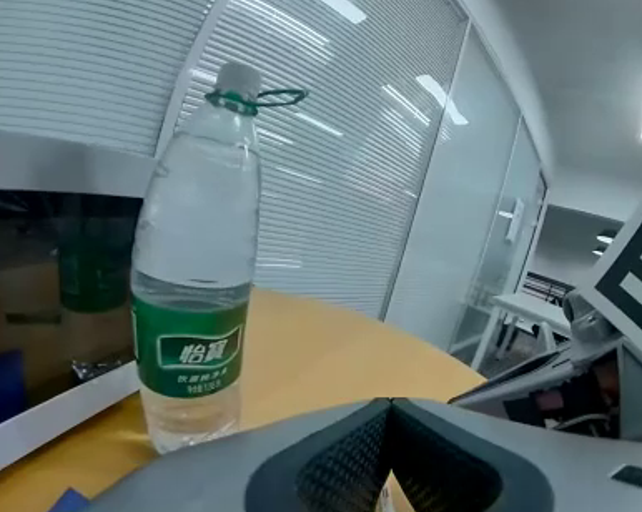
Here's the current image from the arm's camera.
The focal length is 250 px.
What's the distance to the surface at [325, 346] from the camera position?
47 cm
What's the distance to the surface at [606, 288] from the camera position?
6 cm
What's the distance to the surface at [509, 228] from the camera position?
214 cm
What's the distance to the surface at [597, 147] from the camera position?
179 cm
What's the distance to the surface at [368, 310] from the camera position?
123 cm
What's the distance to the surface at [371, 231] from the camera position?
111 cm
